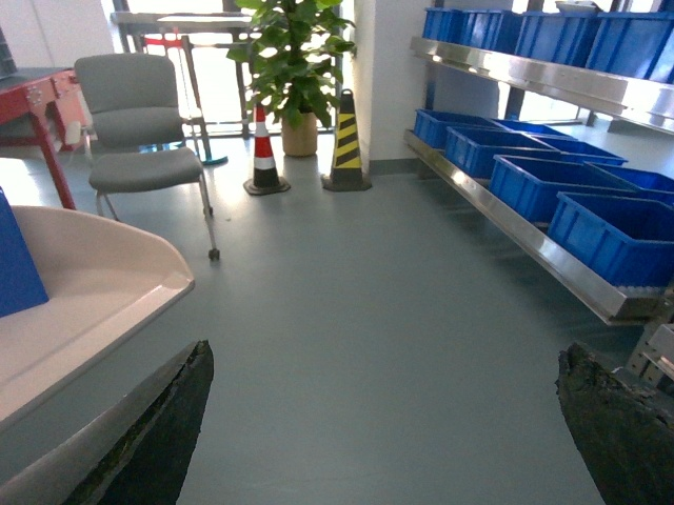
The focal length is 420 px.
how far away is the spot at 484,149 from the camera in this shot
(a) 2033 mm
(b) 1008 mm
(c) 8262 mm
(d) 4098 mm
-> a
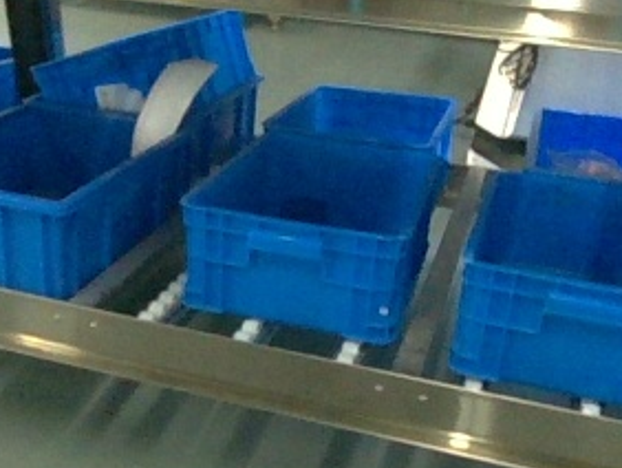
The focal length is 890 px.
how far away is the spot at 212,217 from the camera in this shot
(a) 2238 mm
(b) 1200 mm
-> b
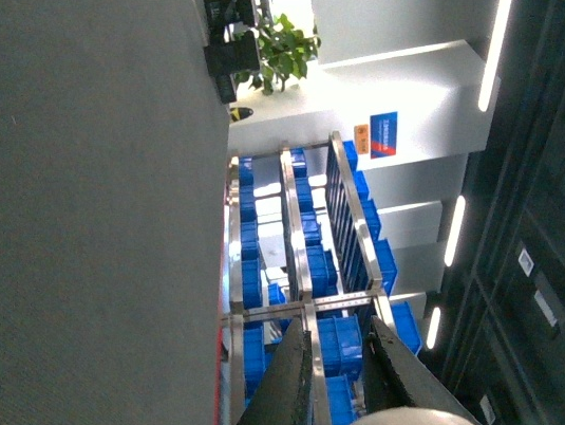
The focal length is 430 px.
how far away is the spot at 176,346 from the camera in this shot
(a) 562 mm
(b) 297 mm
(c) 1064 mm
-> a
